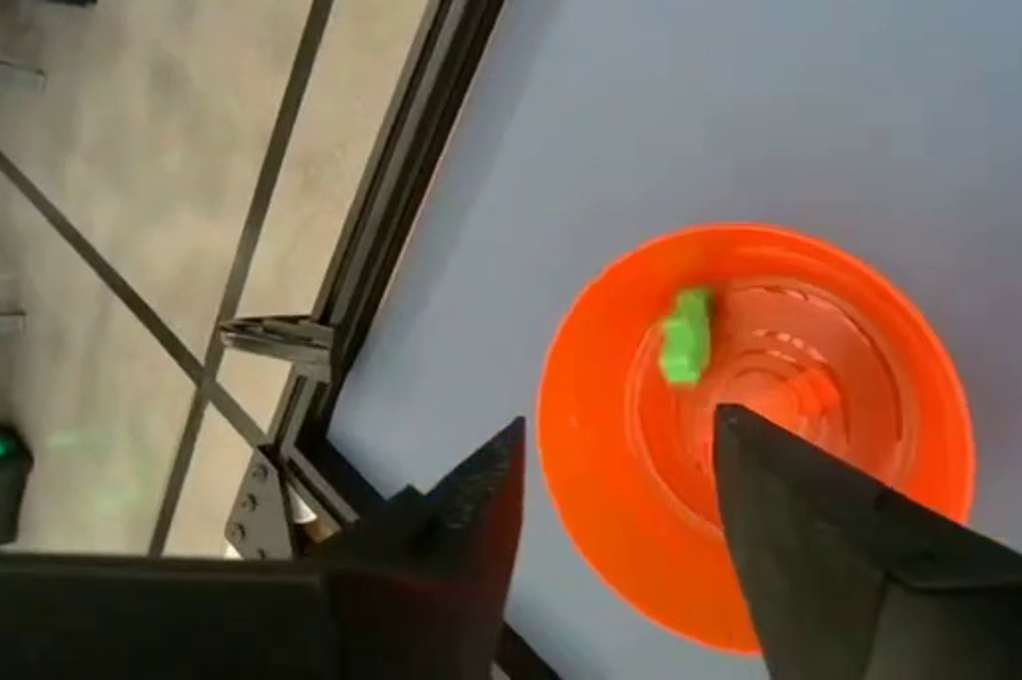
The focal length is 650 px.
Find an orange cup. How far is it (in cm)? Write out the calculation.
Position in the image: (830, 359)
Opposite edges: (568, 529), (916, 311)
Span in the image = √((916 - 568)² + (529 - 311)²) = 411 px
Real span ≈ 11.8 cm
Distance from the camera = focal length × real span / span in the image = 650 × 11.8 / 411 = 18.7 cm
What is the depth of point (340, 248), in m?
0.30
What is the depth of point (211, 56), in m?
1.69
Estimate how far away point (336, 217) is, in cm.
145.7
